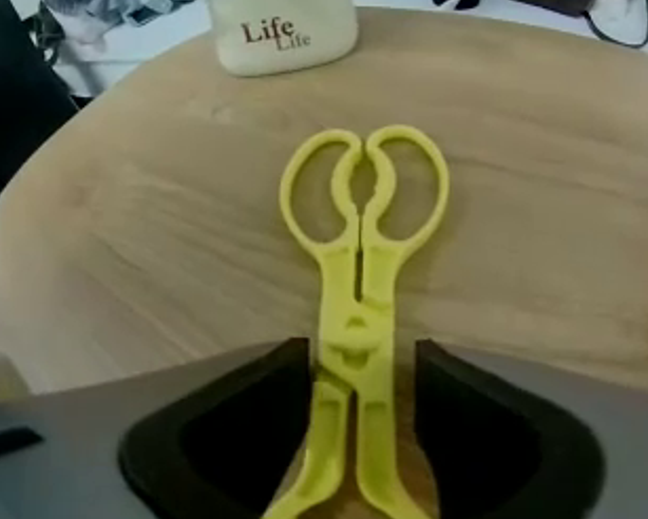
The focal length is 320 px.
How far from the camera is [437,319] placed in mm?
118

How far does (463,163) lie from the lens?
0.491ft

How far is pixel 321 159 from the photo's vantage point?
0.17m

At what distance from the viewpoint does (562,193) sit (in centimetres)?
12.9

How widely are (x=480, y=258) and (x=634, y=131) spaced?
14.6 cm

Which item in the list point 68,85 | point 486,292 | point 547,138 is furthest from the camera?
point 68,85

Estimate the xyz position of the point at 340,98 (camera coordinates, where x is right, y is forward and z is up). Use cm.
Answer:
(1.0, 19.5, 10.9)

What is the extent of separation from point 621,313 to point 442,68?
19.3cm

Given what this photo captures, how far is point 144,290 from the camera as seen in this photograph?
15.2 centimetres

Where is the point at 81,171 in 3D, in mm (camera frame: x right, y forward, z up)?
(-195, 218, 60)

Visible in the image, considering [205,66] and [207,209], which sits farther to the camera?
[205,66]

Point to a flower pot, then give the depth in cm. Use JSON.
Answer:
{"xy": [281, 17], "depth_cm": 18.6}

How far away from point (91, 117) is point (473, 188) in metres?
0.35

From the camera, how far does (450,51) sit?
0.20m

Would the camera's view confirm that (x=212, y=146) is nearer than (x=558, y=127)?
No

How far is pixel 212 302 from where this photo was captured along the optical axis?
5.58 inches

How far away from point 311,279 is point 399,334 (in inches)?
1.70

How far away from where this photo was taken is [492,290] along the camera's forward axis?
0.388ft
